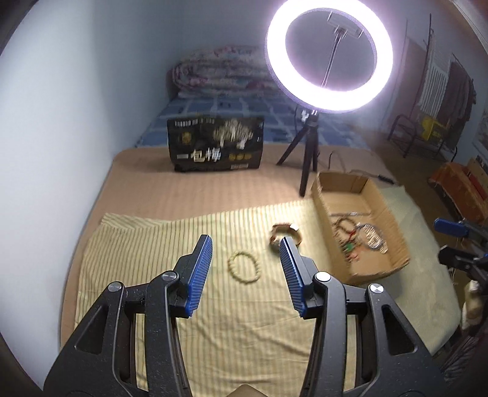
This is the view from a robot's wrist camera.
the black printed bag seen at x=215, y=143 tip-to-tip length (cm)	23.2
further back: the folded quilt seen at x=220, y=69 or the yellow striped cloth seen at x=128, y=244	folded quilt
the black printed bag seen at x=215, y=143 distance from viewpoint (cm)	43.8
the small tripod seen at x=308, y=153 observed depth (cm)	40.6
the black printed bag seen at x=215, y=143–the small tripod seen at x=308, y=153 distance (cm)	22.0
